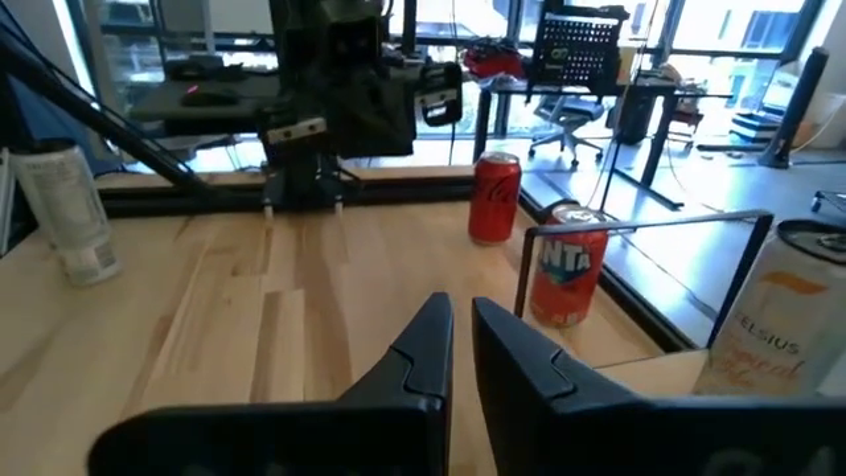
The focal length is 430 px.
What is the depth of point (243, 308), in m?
0.468
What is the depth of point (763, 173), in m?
3.717
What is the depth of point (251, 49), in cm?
310.6
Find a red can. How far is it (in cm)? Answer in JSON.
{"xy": [497, 165], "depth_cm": 57.1}
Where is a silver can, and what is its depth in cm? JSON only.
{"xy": [48, 164], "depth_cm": 41.7}
